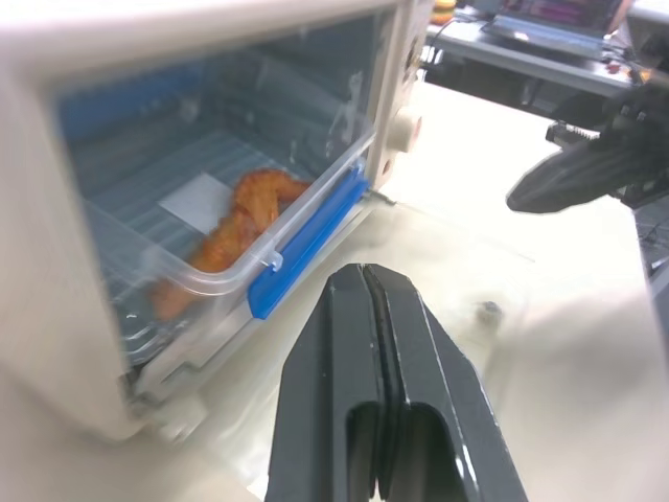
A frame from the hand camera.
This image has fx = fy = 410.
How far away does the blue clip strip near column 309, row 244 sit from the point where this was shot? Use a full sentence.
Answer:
The blue clip strip near column 309, row 244 has a depth from the camera of 9.4 in.
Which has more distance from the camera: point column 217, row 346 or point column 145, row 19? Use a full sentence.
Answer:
Given point column 145, row 19 and point column 217, row 346, the farther one from the lens is point column 217, row 346.
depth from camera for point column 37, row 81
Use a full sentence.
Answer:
The picture puts point column 37, row 81 at a depth of 3.8 in.
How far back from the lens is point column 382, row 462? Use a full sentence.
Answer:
Along the camera's viewing axis, point column 382, row 462 is 2.5 in out.
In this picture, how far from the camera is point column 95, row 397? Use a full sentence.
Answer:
Along the camera's viewing axis, point column 95, row 397 is 6.4 in out.
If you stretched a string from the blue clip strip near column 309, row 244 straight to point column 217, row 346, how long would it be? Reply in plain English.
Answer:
Straight-line distance, the blue clip strip near column 309, row 244 to point column 217, row 346: 3.0 in.
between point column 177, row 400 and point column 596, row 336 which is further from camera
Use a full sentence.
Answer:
Of the pair point column 177, row 400 and point column 596, row 336, the one farther out is point column 596, row 336.
